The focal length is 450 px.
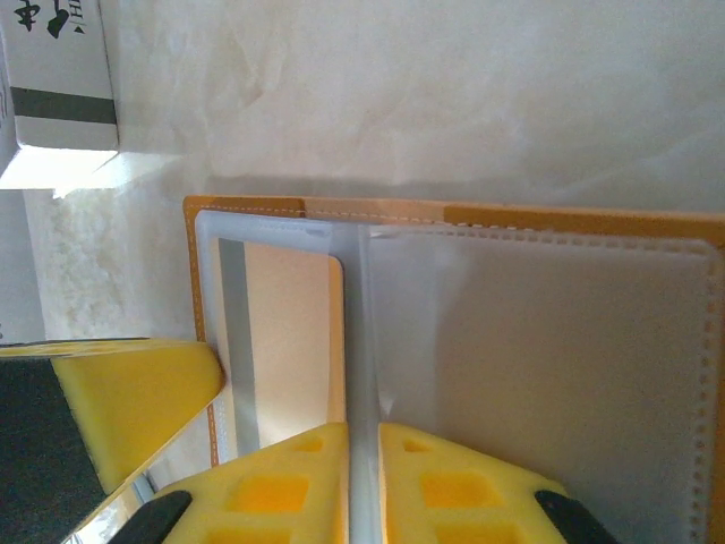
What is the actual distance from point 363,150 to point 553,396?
0.203 feet

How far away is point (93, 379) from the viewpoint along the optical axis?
109mm

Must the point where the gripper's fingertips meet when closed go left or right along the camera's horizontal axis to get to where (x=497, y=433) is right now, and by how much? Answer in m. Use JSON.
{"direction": "right", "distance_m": 0.022}

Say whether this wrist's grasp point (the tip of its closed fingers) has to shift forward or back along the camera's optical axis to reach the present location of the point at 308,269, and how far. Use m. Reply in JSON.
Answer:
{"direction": "forward", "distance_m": 0.018}

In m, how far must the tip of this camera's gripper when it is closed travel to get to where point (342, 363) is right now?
0.019

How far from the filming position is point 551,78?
0.219ft

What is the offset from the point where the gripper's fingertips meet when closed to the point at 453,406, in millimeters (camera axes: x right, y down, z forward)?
(16, -12, -12)

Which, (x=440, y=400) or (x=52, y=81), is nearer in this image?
(x=440, y=400)

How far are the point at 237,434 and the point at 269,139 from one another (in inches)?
3.92

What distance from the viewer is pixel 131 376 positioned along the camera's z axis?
0.116m

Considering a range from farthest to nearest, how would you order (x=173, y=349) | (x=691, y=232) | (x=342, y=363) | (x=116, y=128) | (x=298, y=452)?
(x=116, y=128)
(x=173, y=349)
(x=342, y=363)
(x=298, y=452)
(x=691, y=232)

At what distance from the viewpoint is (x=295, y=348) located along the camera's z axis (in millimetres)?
118

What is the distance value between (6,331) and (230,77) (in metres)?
0.549

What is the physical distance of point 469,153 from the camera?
0.079 meters

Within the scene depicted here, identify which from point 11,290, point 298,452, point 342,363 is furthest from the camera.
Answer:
point 11,290

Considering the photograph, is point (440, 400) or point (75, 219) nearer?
point (440, 400)

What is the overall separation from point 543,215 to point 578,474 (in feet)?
0.130

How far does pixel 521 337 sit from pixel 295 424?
0.246 ft

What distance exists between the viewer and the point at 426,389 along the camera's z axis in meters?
0.086

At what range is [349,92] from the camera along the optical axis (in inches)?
3.86

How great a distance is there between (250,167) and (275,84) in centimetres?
2.6

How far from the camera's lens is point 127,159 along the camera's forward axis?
8.35 inches

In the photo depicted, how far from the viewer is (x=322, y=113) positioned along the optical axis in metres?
0.105

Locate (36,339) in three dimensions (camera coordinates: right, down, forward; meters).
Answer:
(-0.394, 0.076, 0.533)

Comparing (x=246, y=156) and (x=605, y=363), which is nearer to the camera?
(x=605, y=363)

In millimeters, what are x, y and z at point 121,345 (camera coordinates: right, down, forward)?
(-75, 21, 137)

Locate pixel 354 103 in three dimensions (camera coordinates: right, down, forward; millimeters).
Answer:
(-2, -38, 97)
